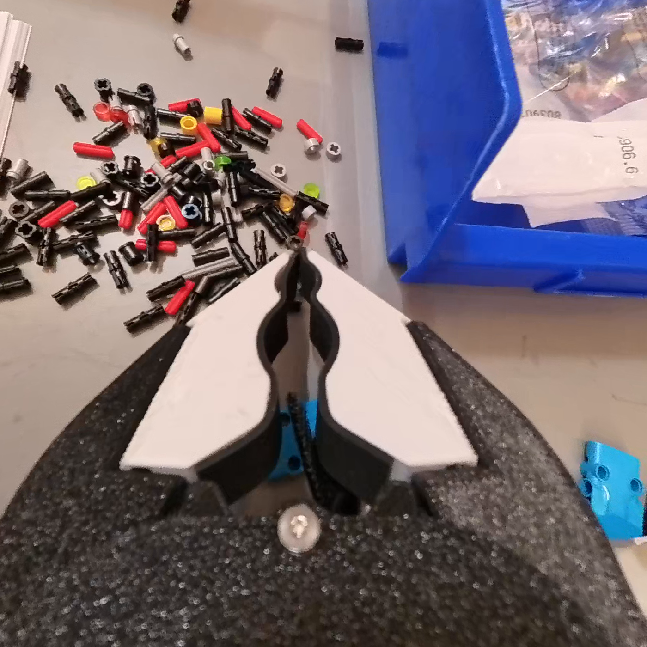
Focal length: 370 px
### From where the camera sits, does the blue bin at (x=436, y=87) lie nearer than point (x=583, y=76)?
Yes.

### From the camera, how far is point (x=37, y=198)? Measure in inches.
5.7 inches.

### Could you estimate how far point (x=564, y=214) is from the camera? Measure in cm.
16.0 centimetres.

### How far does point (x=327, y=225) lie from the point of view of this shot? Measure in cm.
17.7 centimetres.

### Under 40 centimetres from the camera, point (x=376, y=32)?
Yes.

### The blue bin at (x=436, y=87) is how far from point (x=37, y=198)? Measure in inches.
6.4 inches.

